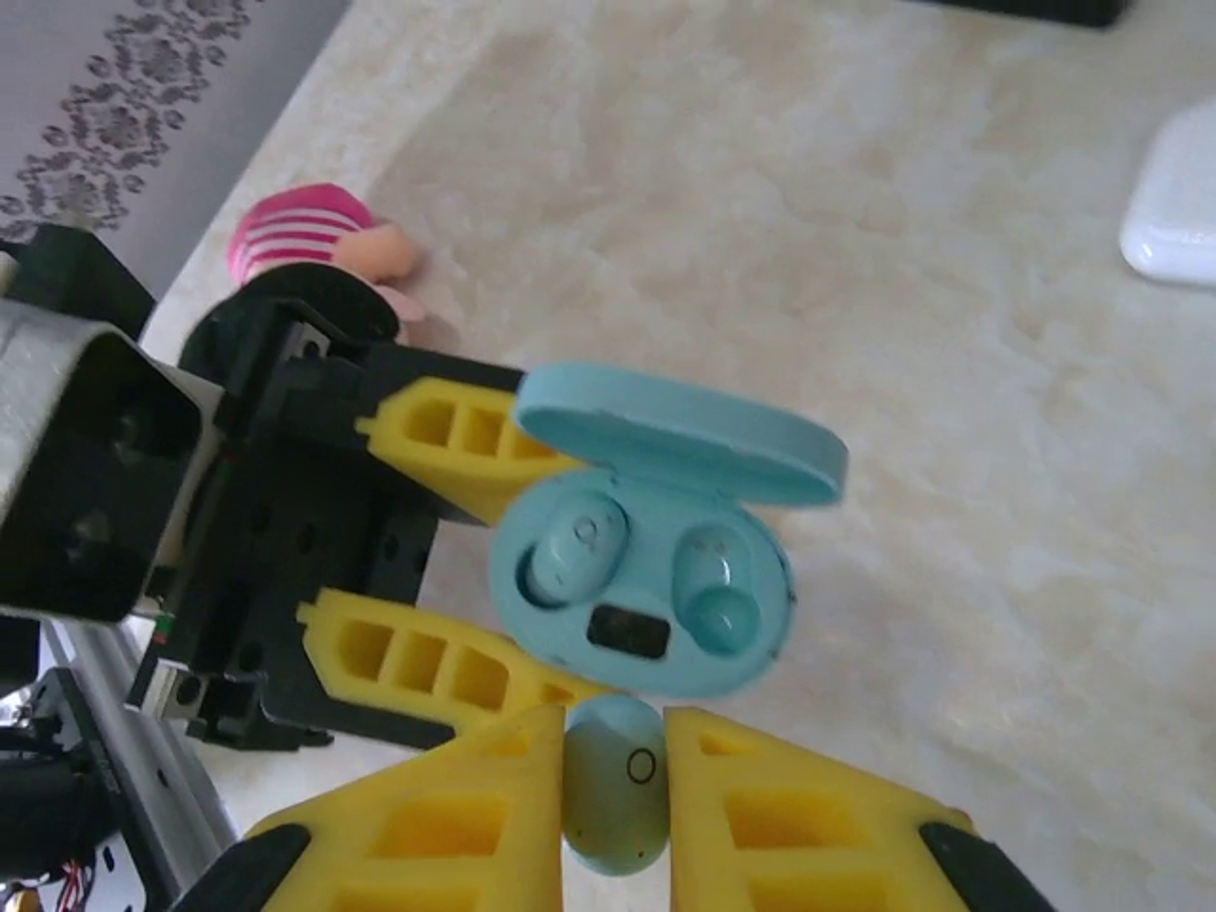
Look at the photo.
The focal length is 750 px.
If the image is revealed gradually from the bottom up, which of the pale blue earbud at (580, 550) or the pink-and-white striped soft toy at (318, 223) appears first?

the pale blue earbud

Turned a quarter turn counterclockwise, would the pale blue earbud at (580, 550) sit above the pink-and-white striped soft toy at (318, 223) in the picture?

yes

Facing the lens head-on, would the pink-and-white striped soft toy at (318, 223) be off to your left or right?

right

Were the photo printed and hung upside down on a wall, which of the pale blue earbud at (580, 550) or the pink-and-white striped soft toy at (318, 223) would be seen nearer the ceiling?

the pale blue earbud

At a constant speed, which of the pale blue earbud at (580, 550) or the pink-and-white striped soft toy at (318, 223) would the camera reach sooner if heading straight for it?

the pale blue earbud

